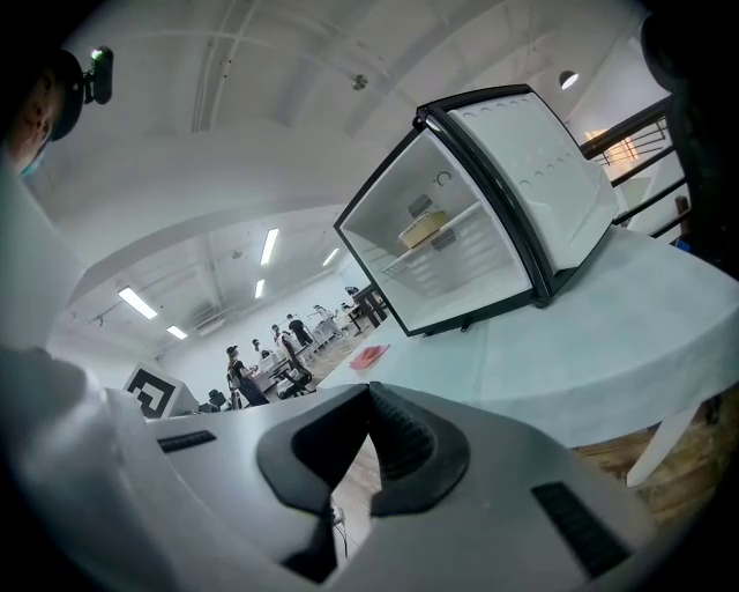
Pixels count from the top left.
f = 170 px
Question: How far is pixel 243,193 located from pixel 311,288?
[A] 7.9 ft [B] 5.0 ft [C] 12.5 ft
Answer: C

Question: Can you measure pixel 409,353 to pixel 262,310?
[A] 16.2 ft [B] 5.4 ft [C] 11.3 ft [D] 7.8 ft
Answer: A

Question: distance from camera to pixel 504,341?
[A] 0.5 ft [B] 0.1 ft [C] 1.0 ft [D] 0.2 ft
Answer: C

